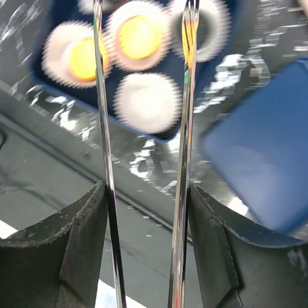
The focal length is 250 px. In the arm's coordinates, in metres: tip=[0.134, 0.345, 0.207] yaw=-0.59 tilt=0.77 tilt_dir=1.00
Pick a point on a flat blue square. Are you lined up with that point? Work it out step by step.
Flat blue square: pixel (277, 141)
Going straight down, the gripper lands at: (154, 156)
Offset right in the image ~ 0.168 m
Offset up in the image ~ 0.019 m
Image right, in the arm's axes = (cos(yaw), sin(yaw)) = (cos(-0.59), sin(-0.59)) = (0.831, -0.556)
Image up, in the arm's axes = (-sin(yaw), cos(yaw)) = (0.556, 0.831)
Move = offset right * image right + offset up * image up = 0.168 * (0.831, -0.556) + 0.019 * (0.556, 0.831) = (0.150, -0.078) m
Target = tip + move = (0.134, 0.345) + (0.150, -0.078) = (0.284, 0.267) m
Distance to move = sqrt(0.150**2 + (-0.078)**2) = 0.169 m
Lined up (within 0.02 m)? 0.169 >= 0.02, so no
